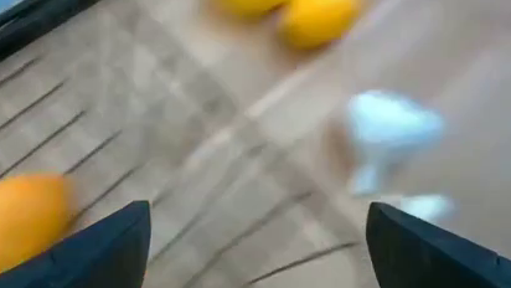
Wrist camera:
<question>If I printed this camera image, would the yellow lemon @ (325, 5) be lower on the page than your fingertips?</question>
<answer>no</answer>
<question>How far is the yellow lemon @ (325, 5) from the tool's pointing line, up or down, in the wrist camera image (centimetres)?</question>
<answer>up by 5.3 cm</answer>
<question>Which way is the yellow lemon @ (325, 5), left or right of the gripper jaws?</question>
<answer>right</answer>
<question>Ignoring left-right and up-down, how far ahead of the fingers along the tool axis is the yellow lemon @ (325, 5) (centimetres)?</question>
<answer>22.0 cm</answer>
